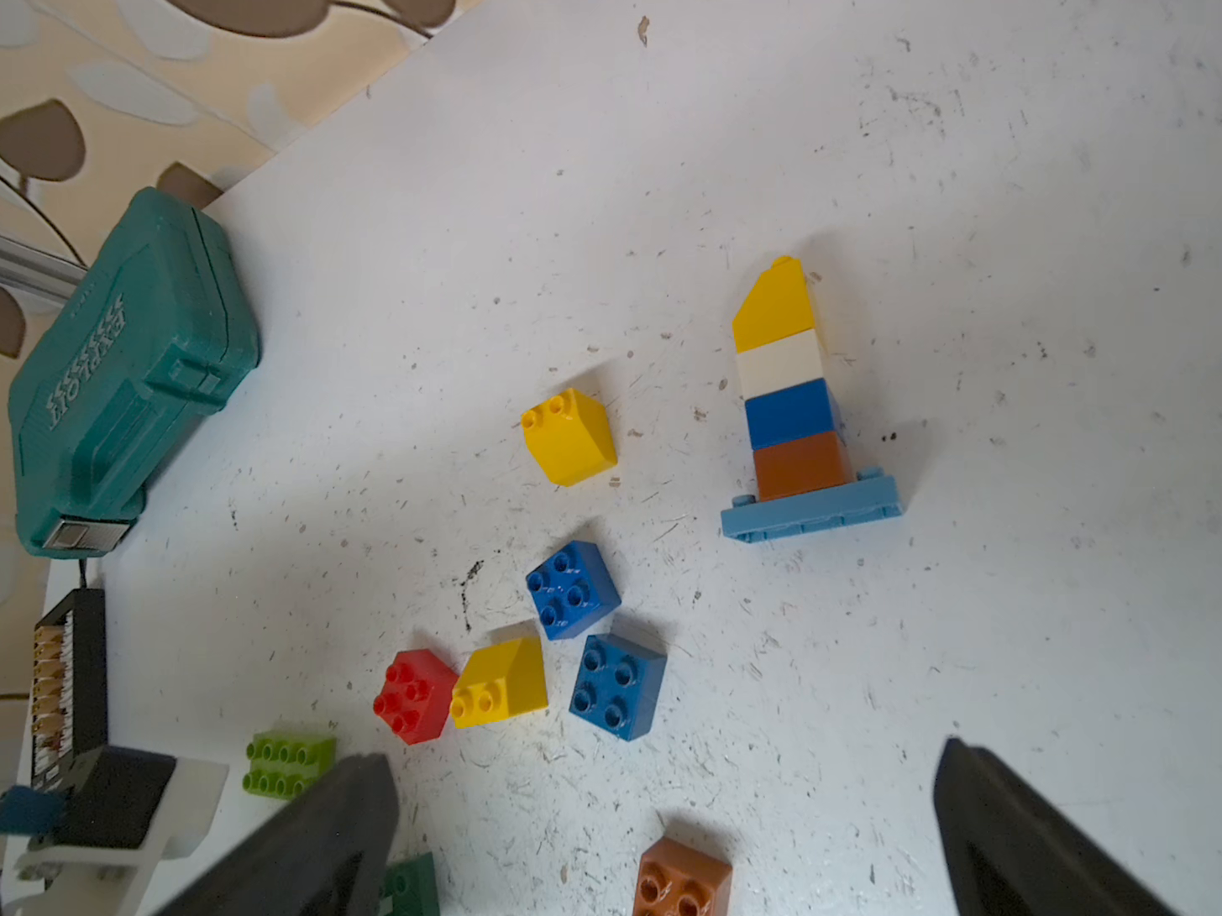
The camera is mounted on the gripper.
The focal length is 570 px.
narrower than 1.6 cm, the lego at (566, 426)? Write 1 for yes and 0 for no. 0
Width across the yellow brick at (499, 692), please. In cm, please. Just about 4 cm.
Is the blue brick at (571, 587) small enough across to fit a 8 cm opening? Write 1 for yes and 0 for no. 1
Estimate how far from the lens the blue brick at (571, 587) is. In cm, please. 25 cm, roughly.
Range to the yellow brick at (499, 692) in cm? Roughly 25 cm from the viewpoint.
